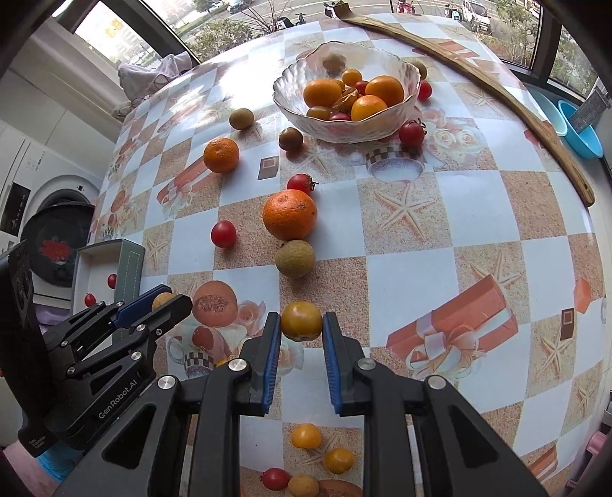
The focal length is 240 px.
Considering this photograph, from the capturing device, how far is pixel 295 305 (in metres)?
0.12

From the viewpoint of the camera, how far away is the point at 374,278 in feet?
0.52

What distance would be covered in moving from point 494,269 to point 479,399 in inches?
3.78

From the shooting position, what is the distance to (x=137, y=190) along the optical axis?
28.8cm

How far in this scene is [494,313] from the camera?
4.76 inches

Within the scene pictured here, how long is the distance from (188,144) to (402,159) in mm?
267

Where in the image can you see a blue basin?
(581, 130)

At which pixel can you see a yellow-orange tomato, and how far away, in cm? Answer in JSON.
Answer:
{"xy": [301, 320], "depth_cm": 11.0}

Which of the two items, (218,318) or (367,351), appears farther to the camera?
(218,318)

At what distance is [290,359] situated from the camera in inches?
6.43

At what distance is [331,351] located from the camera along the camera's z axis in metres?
0.09

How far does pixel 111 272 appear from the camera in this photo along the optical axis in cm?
26.6

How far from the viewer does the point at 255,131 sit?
22.7 cm

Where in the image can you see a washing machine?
[57, 229]

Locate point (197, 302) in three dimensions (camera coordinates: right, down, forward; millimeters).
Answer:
(-95, 38, 202)

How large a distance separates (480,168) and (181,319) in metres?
0.27

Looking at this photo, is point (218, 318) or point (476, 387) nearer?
point (476, 387)

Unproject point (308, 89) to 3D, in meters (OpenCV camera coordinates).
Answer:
(0.007, -0.160, 0.175)

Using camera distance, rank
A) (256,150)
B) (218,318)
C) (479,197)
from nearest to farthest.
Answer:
(479,197)
(218,318)
(256,150)

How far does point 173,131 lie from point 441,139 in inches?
14.37
